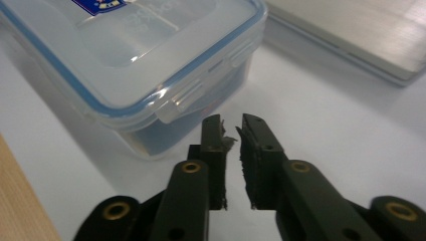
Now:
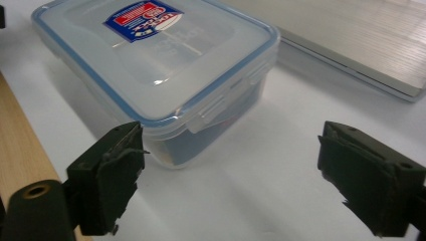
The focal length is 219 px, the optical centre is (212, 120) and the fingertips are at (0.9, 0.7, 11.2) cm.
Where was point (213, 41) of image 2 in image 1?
[192, 15]
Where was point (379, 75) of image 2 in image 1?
[371, 57]
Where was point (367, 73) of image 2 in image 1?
[359, 55]
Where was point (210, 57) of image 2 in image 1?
[188, 34]
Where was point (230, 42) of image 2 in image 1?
[211, 17]
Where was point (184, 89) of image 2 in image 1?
[156, 72]
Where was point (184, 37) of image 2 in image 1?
[157, 10]
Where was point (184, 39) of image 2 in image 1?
[158, 12]
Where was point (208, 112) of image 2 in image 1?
[183, 99]
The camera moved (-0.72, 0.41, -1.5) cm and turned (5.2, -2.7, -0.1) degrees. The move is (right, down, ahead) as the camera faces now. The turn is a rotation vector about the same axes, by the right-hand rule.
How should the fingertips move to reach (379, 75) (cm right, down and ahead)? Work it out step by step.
Same point in image 1: (371, 57)
Lens distortion: small
With the camera's turn undone = (371, 57) rotated by (-5.2, 2.7, 0.1) degrees = (384, 76)
Disparity in x = 384 - 379 = 5 px, too small to triangulate
Estimated depth ≈ 20.2 cm
Right of the camera = (x - centre x) * depth / focal length = (379 - 212) * 20.2 / 219 = 15.4 cm
Down from the camera = (y - centre y) * depth / focal length = (75 - 120) * 20.2 / 219 = -4.2 cm
Offset = (right, down, depth) - fingertips = (15.4, -4.2, 20.2) - (0.9, 0.7, 11.2) = (14.5, -4.9, 9.0) cm
Would closing now pinch that exact spot? no
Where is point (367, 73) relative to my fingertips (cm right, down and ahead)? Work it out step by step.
Same point in image 1: (359, 55)
Lens distortion: small
With the camera's turn undone = (359, 55) rotated by (-5.2, 2.7, 0.1) degrees = (371, 75)
Disparity in x = 371 - 367 = 4 px, too small to triangulate
Estimated depth ≈ 20.8 cm
Right of the camera = (x - centre x) * depth / focal length = (367 - 212) * 20.8 / 219 = 14.7 cm
Down from the camera = (y - centre y) * depth / focal length = (73 - 120) * 20.8 / 219 = -4.5 cm
Offset = (right, down, depth) - fingertips = (14.7, -4.5, 20.8) - (0.9, 0.7, 11.2) = (13.8, -5.2, 9.6) cm
Would closing now pinch that exact spot? no
